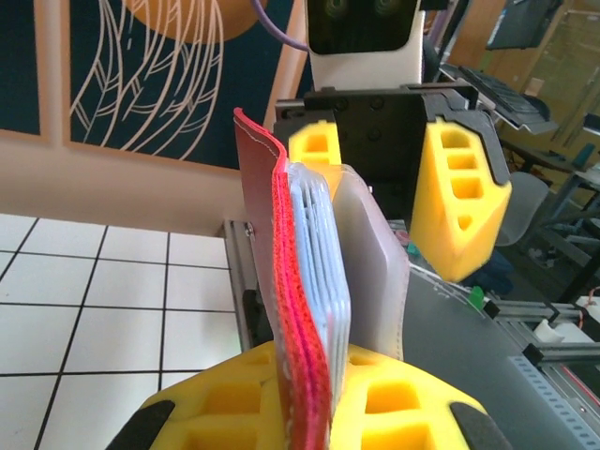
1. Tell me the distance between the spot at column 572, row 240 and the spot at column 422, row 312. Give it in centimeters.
~319.5 cm
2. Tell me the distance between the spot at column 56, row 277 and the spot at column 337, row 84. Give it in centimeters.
~48.5 cm
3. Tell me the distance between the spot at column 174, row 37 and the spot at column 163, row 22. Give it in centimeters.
~2.4 cm
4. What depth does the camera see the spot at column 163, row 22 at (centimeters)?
That's 54.9 cm.
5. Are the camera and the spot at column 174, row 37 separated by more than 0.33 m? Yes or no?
yes
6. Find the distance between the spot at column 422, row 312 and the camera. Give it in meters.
0.678 m or so.
